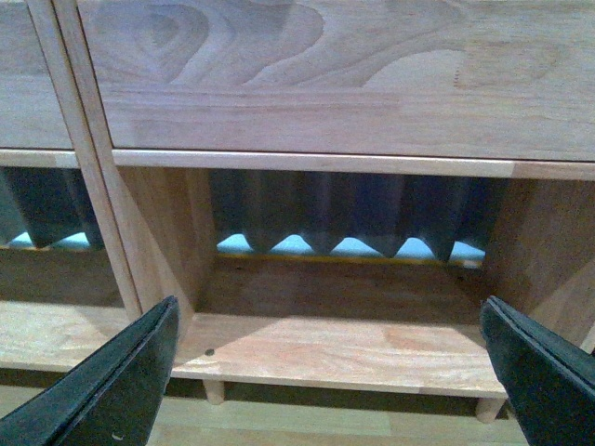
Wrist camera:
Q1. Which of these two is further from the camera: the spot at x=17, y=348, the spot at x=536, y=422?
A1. The spot at x=17, y=348 sits farther back.

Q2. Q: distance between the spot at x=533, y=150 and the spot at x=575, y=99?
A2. roughly 5 cm

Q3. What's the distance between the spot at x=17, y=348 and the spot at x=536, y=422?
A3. Approximately 77 cm.

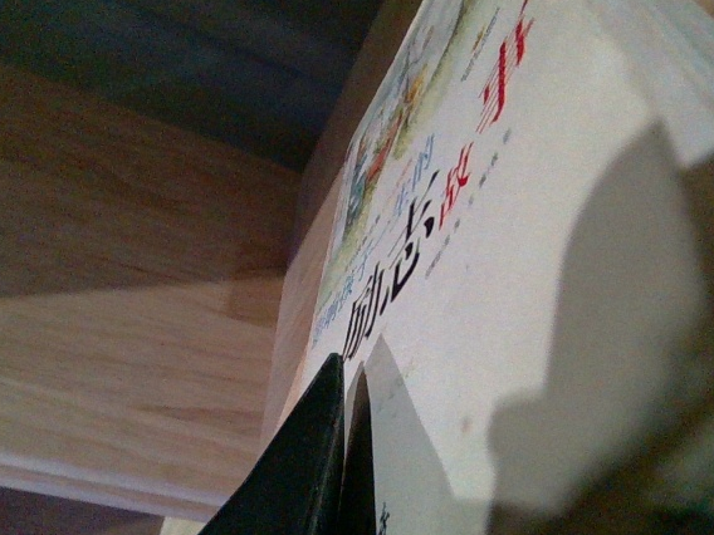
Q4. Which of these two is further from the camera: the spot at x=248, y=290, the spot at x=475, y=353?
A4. The spot at x=248, y=290 sits farther back.

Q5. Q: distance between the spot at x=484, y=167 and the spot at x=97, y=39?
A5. roughly 53 cm

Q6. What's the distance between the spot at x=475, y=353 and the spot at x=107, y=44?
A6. Approximately 55 cm.

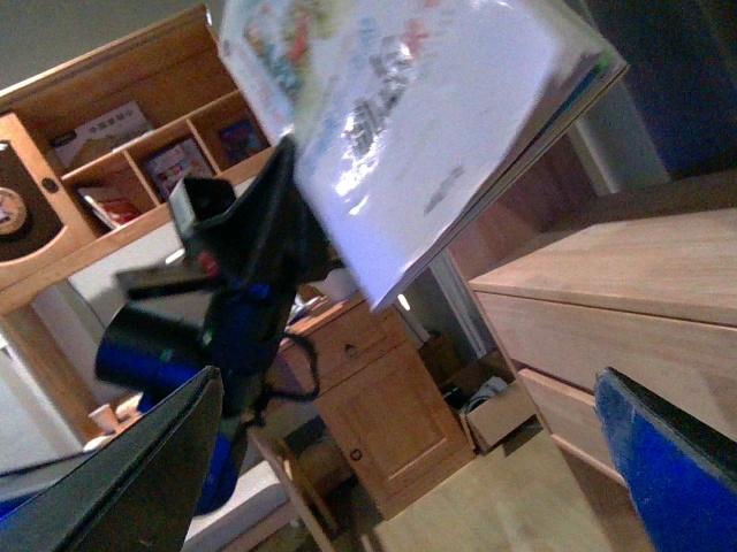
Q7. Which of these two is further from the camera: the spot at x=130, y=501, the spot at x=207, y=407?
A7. The spot at x=207, y=407 sits farther back.

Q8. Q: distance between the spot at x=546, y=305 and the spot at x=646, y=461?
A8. roughly 53 cm

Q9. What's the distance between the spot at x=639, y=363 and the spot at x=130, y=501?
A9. Approximately 51 cm.

